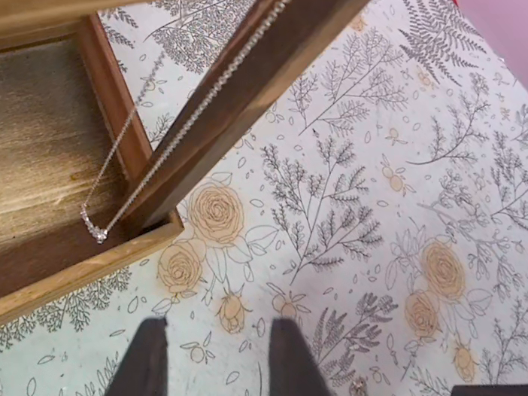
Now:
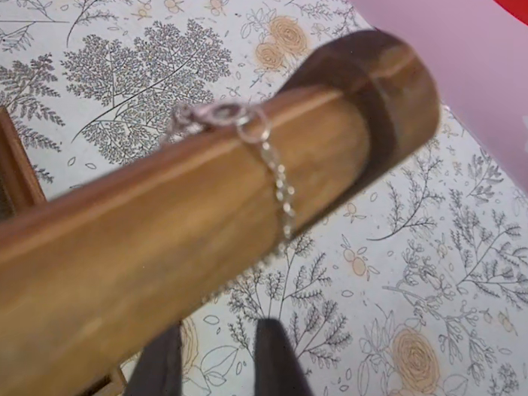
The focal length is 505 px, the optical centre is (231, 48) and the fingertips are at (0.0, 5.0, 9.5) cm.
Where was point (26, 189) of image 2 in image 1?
[108, 70]
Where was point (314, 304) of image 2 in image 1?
[351, 207]
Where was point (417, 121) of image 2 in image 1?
out of view
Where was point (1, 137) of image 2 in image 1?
[89, 27]
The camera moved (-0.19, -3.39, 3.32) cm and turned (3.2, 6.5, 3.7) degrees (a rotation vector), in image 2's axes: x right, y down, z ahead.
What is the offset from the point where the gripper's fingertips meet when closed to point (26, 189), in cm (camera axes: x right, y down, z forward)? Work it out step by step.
Same point in image 1: (108, 70)
Lens distortion: small, but non-square pixels can throw off triangulation
Depth ≈ 25.7 cm
Right of the camera ≈ -10.4 cm
Down from the camera ≈ 6.7 cm
From the fingertips = (right, down, depth) - fingertips = (-10.4, 6.7, 25.7) - (0.0, 5.0, 9.5) = (-10.4, 1.7, 16.2) cm
Is that point where the fingertips would close? no
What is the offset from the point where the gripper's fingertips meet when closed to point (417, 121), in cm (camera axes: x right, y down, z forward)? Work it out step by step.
Same point in image 1: out of view, so can't triangulate
Depth ≈ 7.5 cm
Right of the camera = (x - centre x) * depth / focal length = (417 - 231) * 7.5 / 505 = 2.8 cm
Down from the camera = (y - centre y) * depth / focal length = (121 - 48) * 7.5 / 505 = 1.1 cm
From the fingertips = (right, down, depth) - fingertips = (2.8, 1.1, 7.5) - (0.0, 5.0, 9.5) = (2.8, -3.9, -2.0) cm
Is that point where the fingertips would close? no
